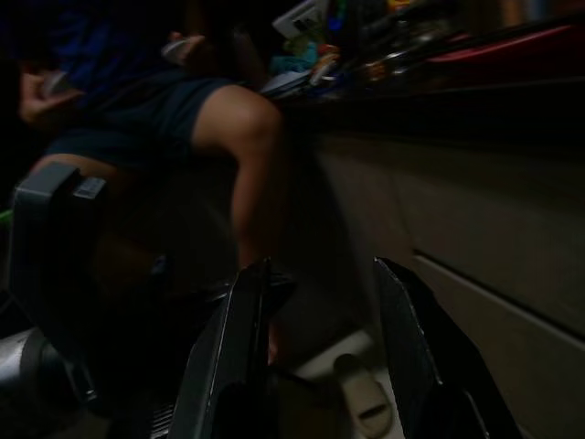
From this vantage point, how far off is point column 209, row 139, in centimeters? Roughly 74.9 centimeters.
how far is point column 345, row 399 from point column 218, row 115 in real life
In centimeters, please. Roughly 75.0 centimeters.
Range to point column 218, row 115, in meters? Roughly 0.729 meters.
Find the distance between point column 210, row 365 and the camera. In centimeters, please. Roughly 6.9 centimeters.
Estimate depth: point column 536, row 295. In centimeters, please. Roughly 35.1 centimeters.
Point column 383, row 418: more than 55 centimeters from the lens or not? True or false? True.
